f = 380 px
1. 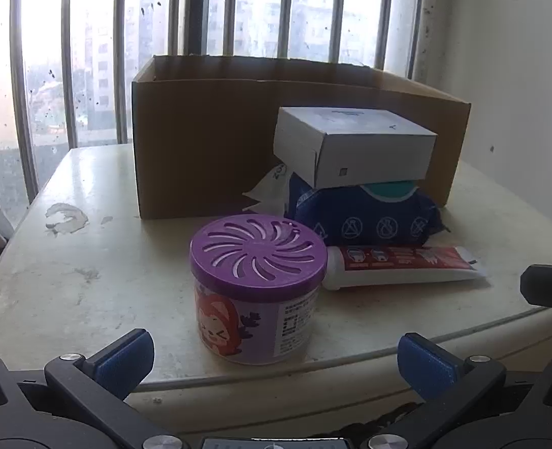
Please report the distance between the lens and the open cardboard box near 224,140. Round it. 24 centimetres
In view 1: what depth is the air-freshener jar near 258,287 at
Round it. 14 centimetres
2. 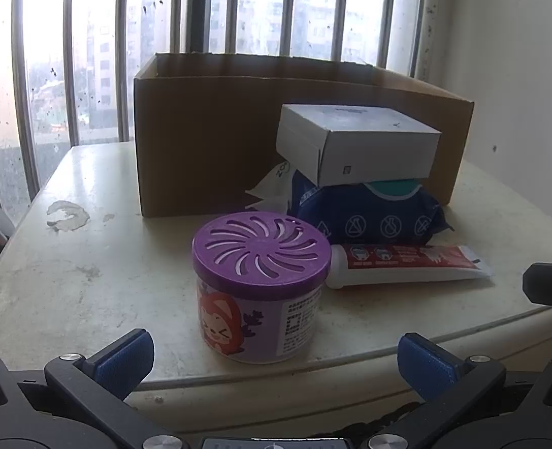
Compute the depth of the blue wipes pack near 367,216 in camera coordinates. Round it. 22 centimetres
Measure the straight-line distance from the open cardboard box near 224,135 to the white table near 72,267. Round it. 13 centimetres
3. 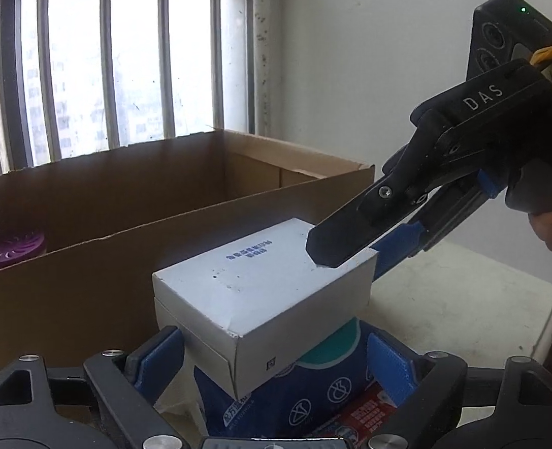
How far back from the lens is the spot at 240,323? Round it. 12 centimetres
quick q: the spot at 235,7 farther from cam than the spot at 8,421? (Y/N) Y
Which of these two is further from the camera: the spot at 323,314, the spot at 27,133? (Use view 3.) The spot at 27,133
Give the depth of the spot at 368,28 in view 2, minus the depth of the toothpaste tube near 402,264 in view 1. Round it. 84 centimetres
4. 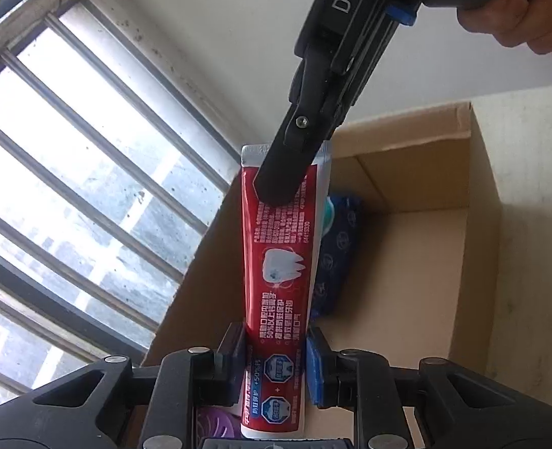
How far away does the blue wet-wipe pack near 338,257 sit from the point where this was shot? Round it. 31 centimetres
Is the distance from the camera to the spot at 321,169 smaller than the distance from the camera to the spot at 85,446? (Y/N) N
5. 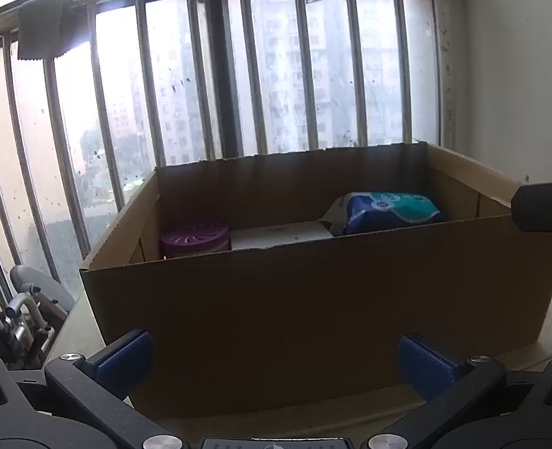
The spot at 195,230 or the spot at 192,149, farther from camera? The spot at 192,149
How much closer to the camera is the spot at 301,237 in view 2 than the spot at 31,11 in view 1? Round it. 46 centimetres
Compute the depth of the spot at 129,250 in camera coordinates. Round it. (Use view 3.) 15 centimetres
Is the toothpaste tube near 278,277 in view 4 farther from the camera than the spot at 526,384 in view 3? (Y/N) Y
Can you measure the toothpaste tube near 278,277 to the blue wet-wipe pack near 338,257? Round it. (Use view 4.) 19 centimetres
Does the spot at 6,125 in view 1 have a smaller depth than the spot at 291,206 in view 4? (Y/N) N
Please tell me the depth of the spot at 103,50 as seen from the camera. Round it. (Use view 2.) 77 centimetres
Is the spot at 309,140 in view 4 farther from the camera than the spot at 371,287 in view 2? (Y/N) N
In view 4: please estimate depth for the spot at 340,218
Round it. 31 centimetres
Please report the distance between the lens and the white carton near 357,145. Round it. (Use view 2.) 20 centimetres
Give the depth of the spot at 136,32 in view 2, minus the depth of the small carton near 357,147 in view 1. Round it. 60 centimetres
